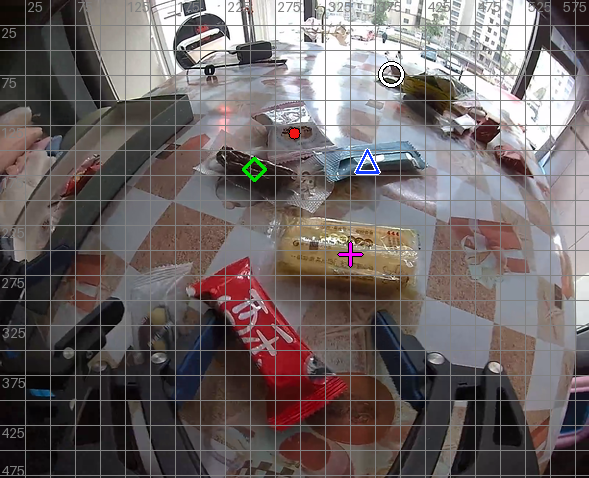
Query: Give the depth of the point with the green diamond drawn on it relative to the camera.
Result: 153 millimeters
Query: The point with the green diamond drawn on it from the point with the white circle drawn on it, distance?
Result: 362 millimeters
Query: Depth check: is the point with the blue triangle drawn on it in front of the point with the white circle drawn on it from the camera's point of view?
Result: yep
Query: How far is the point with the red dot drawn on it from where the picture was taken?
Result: 170 millimeters
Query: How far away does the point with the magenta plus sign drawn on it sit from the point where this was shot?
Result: 120 millimeters
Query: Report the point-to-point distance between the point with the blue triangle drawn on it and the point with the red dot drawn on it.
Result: 65 millimeters
